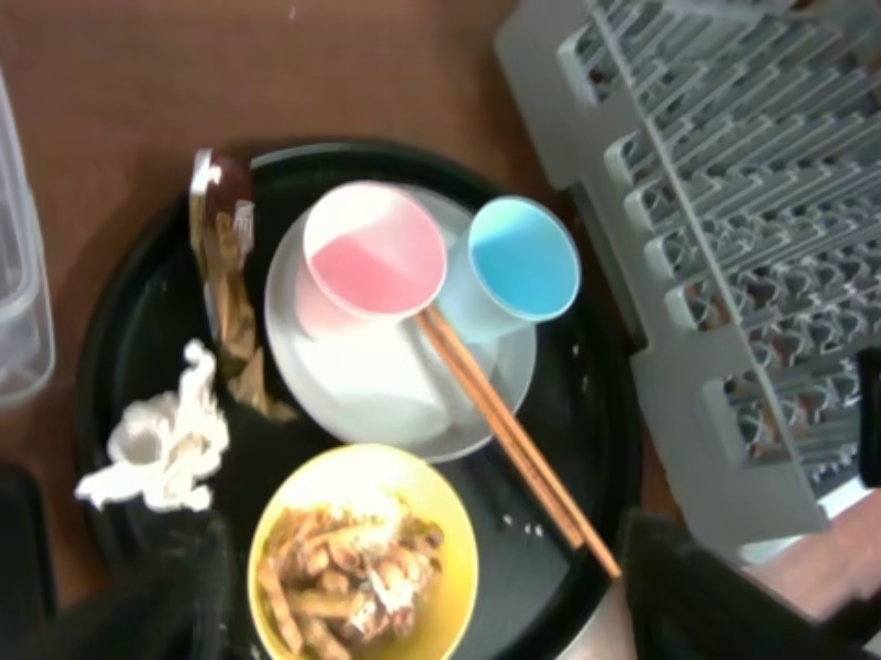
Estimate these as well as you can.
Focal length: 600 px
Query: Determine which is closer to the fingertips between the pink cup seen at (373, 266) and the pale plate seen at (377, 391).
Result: The closer one is the pink cup.
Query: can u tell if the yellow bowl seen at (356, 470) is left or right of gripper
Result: Should be left.
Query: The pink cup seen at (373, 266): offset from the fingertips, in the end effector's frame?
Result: In the gripper frame, the offset from the fingertips to the pink cup seen at (373, 266) is 3.0 cm left, 3.9 cm down and 23.6 cm forward.
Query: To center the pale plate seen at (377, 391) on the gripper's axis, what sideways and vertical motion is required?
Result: The sideways and vertical offset from the gripper's axis to the pale plate seen at (377, 391) is 3.2 cm left and 12.7 cm down.
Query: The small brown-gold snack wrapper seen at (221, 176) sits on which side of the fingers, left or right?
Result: Pretty sure it's left.
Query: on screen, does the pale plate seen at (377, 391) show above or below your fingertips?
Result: In the picture, the pale plate seen at (377, 391) is above the fingertips.
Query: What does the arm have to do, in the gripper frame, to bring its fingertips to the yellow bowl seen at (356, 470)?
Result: The gripper should go 4.0 cm left, 14.5 cm down and 19.5 cm forward.
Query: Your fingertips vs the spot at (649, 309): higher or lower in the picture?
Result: The fingertips are lower in the picture.
